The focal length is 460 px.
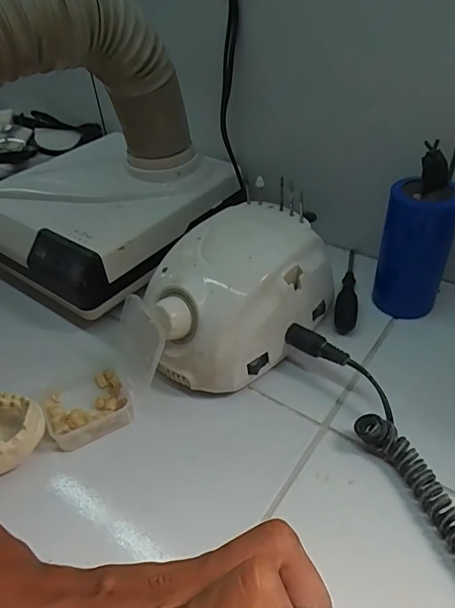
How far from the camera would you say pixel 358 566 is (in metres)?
0.237

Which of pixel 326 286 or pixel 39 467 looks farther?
pixel 326 286

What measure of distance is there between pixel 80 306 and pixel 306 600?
0.253 metres

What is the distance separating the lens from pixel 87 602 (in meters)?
0.180

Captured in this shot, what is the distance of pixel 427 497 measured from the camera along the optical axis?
0.251 meters

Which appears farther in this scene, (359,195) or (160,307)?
(359,195)

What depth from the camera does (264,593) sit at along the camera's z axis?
0.511 feet

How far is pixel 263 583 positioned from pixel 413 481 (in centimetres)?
13.7

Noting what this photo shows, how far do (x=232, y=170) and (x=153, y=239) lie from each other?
0.115 metres

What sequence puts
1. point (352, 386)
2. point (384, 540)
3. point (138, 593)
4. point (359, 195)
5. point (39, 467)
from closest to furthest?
point (138, 593) < point (384, 540) < point (39, 467) < point (352, 386) < point (359, 195)

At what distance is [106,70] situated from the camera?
0.324 metres

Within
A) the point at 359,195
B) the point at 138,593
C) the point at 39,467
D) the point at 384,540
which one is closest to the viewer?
the point at 138,593

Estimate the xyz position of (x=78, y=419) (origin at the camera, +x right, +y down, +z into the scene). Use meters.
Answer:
(-0.099, 0.077, 0.306)

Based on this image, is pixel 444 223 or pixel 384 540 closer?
pixel 384 540

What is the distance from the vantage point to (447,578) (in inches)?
9.08

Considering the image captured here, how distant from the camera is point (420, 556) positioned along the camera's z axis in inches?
9.39

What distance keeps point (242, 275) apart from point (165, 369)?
8.6 cm

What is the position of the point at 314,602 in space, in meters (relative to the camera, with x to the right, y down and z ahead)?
(0.035, 0.119, 0.182)

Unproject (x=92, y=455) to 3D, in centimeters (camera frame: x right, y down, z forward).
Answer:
(-8.9, 10.0, 30.2)

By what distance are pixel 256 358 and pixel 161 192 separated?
0.601 ft

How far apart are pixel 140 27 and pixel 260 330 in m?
0.235

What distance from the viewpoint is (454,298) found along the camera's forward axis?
1.276ft

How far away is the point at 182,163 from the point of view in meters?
0.417
